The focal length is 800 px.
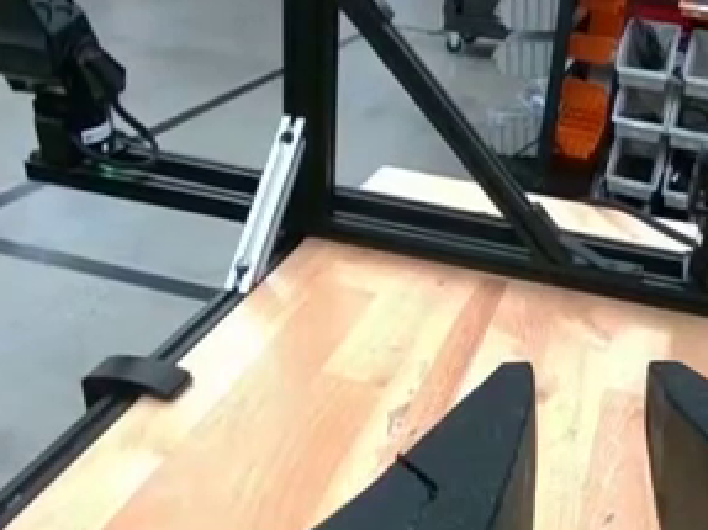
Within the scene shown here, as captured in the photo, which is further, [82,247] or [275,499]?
[82,247]

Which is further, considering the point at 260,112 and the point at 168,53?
the point at 168,53

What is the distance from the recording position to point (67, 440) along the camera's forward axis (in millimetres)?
496

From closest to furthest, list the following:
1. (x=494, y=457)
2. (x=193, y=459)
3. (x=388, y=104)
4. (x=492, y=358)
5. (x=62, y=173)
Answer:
(x=494, y=457) → (x=193, y=459) → (x=492, y=358) → (x=62, y=173) → (x=388, y=104)

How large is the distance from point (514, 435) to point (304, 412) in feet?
1.461

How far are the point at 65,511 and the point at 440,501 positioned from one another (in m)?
0.423

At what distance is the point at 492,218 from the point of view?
0.725 metres

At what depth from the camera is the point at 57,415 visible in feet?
6.057

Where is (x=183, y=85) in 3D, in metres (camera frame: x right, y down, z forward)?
(-0.717, -0.788, 3.681)

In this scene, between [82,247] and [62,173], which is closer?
[62,173]

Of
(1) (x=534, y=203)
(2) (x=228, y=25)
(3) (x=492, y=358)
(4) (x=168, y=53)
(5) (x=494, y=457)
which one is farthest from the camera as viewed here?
(2) (x=228, y=25)

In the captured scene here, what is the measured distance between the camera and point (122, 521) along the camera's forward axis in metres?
0.439

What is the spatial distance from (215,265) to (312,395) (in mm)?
1967

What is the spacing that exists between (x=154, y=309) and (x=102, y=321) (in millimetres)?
127

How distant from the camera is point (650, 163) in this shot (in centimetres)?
225.9

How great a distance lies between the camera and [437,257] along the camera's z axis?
68.9 cm

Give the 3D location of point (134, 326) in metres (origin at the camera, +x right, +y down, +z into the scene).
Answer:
(-0.537, 0.155, 2.160)

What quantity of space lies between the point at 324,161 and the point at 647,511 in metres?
0.394

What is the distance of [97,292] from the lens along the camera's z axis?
7.570 feet

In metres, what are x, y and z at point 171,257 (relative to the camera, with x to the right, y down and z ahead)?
(-0.517, -0.022, 2.488)

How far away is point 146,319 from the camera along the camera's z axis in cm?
218.5

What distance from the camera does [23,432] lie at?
180.1 centimetres

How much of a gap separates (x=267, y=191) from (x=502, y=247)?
0.656 ft
